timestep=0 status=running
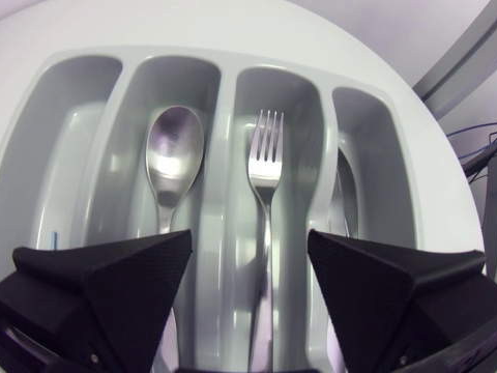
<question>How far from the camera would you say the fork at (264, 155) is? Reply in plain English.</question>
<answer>6.8 in or so.</answer>
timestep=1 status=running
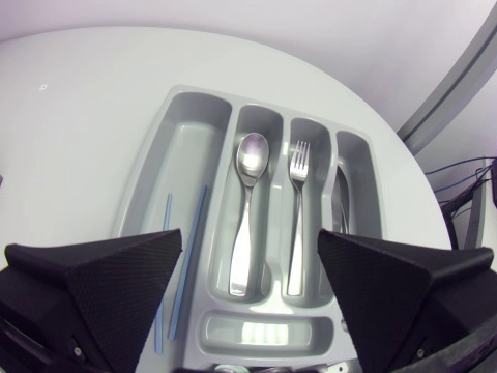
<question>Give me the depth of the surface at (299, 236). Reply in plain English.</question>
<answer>10.5 in from the camera.</answer>
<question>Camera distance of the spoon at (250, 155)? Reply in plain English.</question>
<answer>Roughly 11.5 in.</answer>
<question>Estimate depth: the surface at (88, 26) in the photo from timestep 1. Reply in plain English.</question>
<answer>It's about 17.1 in away.</answer>
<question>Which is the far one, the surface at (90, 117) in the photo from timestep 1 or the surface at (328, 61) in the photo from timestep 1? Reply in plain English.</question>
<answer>Looks like the surface at (328, 61) in the photo from timestep 1.</answer>
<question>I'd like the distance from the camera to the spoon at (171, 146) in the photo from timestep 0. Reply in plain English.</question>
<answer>Roughly 5.9 in from the viewpoint.</answer>
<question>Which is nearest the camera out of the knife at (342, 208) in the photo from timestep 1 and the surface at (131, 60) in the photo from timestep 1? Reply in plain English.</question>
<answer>The knife at (342, 208) in the photo from timestep 1 is closest.</answer>
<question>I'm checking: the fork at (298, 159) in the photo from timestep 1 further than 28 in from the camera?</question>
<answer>No</answer>
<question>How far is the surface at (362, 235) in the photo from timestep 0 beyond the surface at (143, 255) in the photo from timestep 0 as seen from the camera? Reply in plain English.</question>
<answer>About 3.9 in further away.</answer>
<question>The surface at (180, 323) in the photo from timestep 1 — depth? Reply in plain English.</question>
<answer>7.7 in, roughly.</answer>
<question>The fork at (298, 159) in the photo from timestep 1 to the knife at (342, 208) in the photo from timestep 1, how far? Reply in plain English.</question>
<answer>Somewhere around 3.5 in.</answer>
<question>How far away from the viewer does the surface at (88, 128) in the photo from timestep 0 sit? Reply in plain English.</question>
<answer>Maybe 6.3 in.</answer>
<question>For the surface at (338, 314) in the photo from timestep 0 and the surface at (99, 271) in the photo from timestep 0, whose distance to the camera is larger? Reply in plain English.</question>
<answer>I think the surface at (338, 314) in the photo from timestep 0.</answer>
